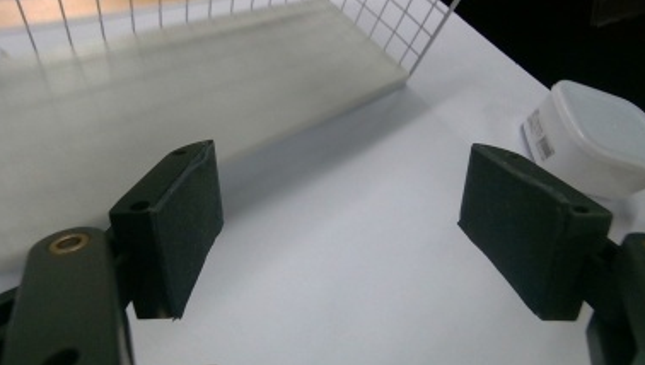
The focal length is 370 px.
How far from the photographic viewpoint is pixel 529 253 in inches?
3.18

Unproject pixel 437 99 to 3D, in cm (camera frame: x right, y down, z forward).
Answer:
(13.6, -9.8, 43.7)

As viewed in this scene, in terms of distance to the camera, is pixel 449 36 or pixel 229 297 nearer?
pixel 229 297

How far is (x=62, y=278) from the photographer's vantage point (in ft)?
0.205

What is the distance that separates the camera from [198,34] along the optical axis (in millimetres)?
344

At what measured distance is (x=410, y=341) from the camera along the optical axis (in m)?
0.261

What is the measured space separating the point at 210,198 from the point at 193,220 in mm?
13

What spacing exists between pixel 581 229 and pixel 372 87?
33.2 centimetres

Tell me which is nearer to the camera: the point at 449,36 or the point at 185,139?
the point at 185,139

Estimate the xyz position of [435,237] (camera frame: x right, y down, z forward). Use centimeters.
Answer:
(9.7, 4.7, 32.0)

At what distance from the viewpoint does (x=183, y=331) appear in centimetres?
21.9

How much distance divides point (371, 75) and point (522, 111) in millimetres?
227

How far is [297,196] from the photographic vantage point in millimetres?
298

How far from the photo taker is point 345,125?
1.189ft

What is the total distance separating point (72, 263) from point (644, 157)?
472 mm

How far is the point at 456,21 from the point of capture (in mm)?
574

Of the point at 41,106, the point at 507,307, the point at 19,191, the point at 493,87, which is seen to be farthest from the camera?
the point at 493,87

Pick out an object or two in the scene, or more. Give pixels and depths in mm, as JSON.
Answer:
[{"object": "white lidded tub", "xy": [599, 139], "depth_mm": 364}]
